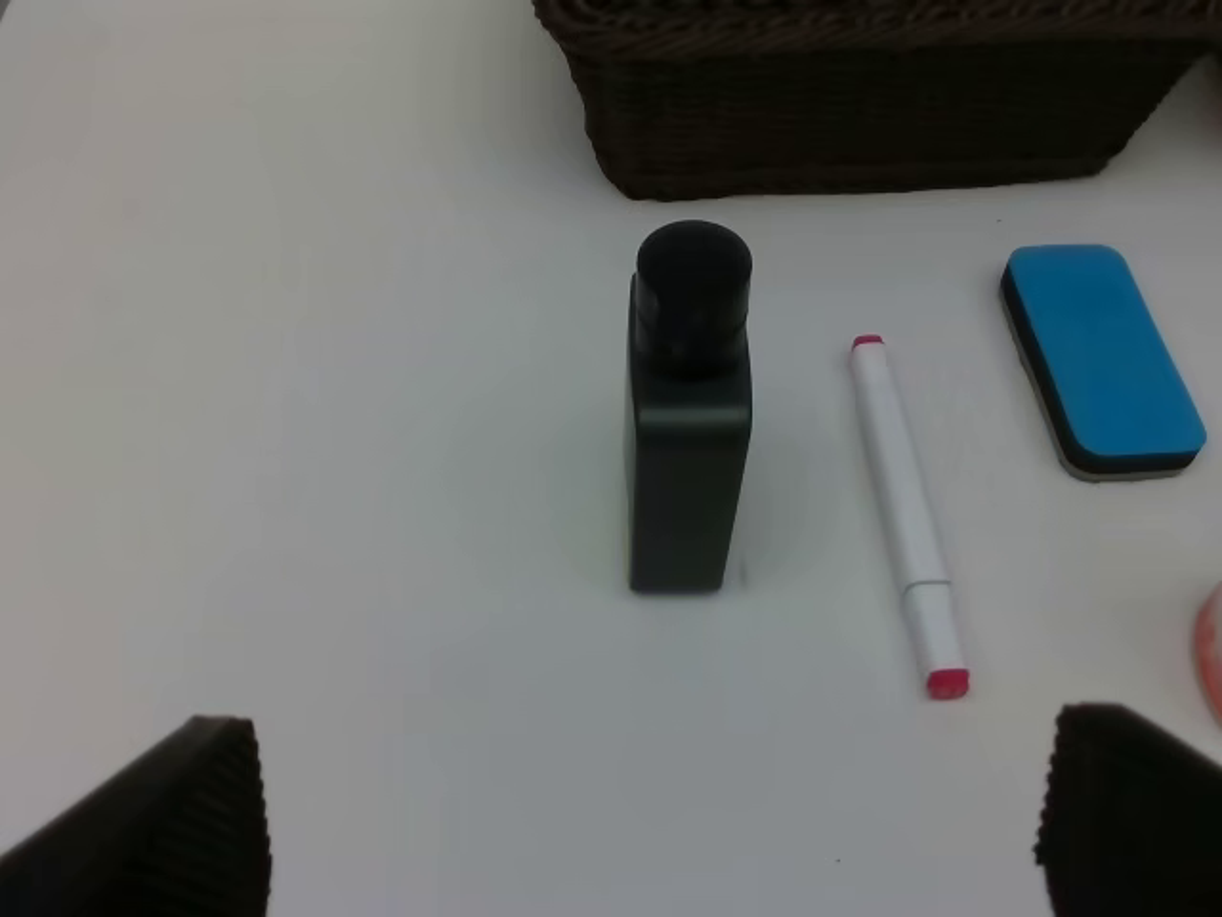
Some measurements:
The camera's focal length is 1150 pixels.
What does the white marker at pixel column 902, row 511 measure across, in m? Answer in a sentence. The real width of the white marker at pixel column 902, row 511 is roughly 0.017 m.
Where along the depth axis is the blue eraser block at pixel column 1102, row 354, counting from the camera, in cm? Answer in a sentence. The distance between the lens and the blue eraser block at pixel column 1102, row 354 is 46.2 cm.
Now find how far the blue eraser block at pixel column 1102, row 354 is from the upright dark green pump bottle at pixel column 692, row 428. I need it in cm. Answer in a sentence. As the crow flies, the upright dark green pump bottle at pixel column 692, row 428 to the blue eraser block at pixel column 1102, row 354 is 21.7 cm.
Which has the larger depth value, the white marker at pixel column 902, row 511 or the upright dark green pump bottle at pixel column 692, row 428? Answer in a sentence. Of the white marker at pixel column 902, row 511 and the upright dark green pump bottle at pixel column 692, row 428, the one sitting further away is the white marker.
